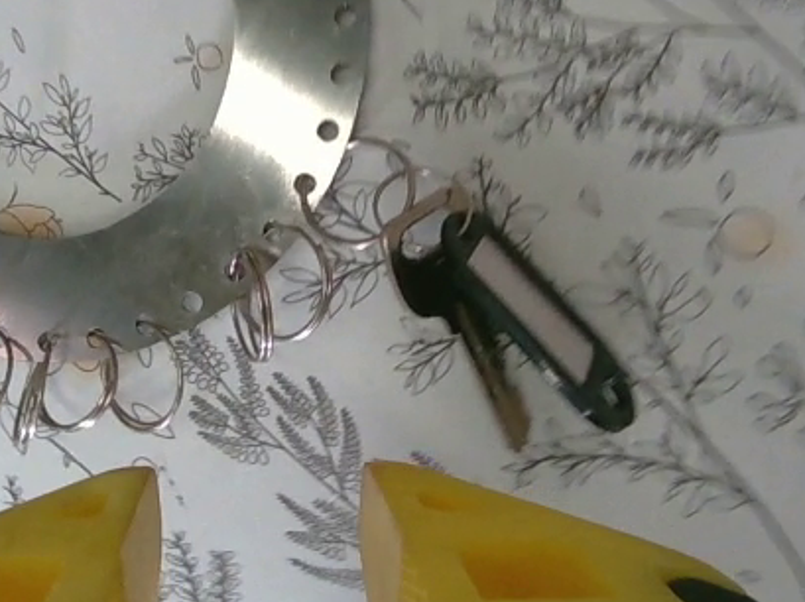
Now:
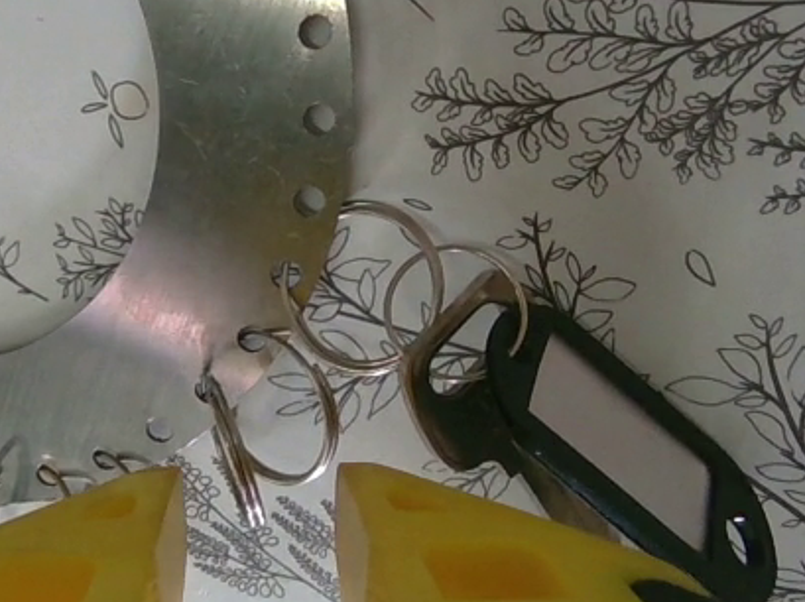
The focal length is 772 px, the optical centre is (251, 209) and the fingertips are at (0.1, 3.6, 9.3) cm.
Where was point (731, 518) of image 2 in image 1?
[607, 378]
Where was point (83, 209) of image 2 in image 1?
[161, 132]
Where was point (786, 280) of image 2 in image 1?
[646, 214]
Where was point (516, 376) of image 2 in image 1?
[461, 247]
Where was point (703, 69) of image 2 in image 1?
[593, 65]
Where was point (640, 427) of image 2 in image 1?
[548, 308]
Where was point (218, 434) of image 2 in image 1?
[237, 312]
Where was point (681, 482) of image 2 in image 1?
[573, 348]
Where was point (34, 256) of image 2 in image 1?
[116, 165]
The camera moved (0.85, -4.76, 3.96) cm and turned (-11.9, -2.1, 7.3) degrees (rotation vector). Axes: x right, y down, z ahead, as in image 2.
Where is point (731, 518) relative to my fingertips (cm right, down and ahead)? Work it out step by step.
In image 1: (607, 378)
Lens distortion: small
Without the rotation = (607, 378) rotated by (11.9, 2.1, -7.3) degrees = (644, 169)
Shift in y = 169 - 518 = -349 px
Pixels from centre = 169 - 209 = -40 px
Depth = (focal length * move down - pixels from centre * move ahead) / shift = (772 * (-4.76) - (-40) * 3.96) / (-349) = (-3674.72 - (-158.4)) / (-349) = -3516.32 / (-349) = 10.1 cm
Right of the camera = (x - centre x) * depth / focal length = (731 - 251) * 10.1 / 772 = 6.3 cm
Down from the camera = (y - centre y) * depth / focal length = (518 - 209) * 10.1 / 772 = 4.0 cm
From the fingertips = (right, down, depth) - fingertips = (6.3, 4.0, 10.1) - (0.1, 3.6, 9.3) = (6.2, 0.4, 0.8) cm
Between the fingers? no
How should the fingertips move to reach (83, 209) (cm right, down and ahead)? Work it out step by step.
In image 1: (161, 132)
Lens distortion: small
Without the rotation = (161, 132) rotated by (11.9, 2.1, -7.3) degrees = (167, -24)
Shift in y = -24 - 209 = -233 px
Pixels from centre = -24 - 209 = -233 px
Depth = (focal length * move down - pixels from centre * move ahead) / shift = (772 * (-4.76) - (-233) * 3.96) / (-233) = (-3674.72 - (-922.68)) / (-233) = -2752.04 / (-233) = 11.8 cm
Right of the camera = (x - centre x) * depth / focal length = (83 - 251) * 11.8 / 772 = -2.6 cm
Down from the camera = (y - centre y) * depth / focal length = (209 - 209) * 11.8 / 772 = 0.0 cm
From the fingertips = (right, down, depth) - fingertips = (-2.6, 0.0, 11.8) - (0.1, 3.6, 9.3) = (-2.7, -3.6, 2.5) cm
Between the fingers? no
